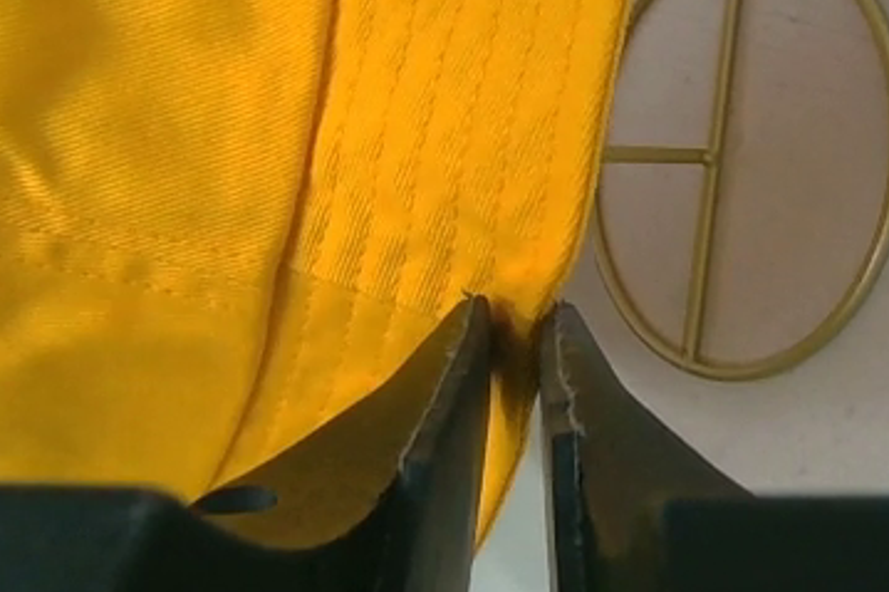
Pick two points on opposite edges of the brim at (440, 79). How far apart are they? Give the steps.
True span: about 4.1 cm
Edges: (330, 58), (607, 111)
Span in pixels = sqrt((607 - 330)^2 + (111 - 58)^2) = 282 px
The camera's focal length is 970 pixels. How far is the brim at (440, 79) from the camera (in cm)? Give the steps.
Depth = focal length * true span / span in pixels = 970 * 4.1 / 282 = 14.1 cm
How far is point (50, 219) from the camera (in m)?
0.141
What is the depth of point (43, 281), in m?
0.142
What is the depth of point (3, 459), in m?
0.150
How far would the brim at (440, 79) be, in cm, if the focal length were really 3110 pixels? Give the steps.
Depth = focal length * true span / span in pixels = 3110 * 4.1 / 282 = 45.2 cm
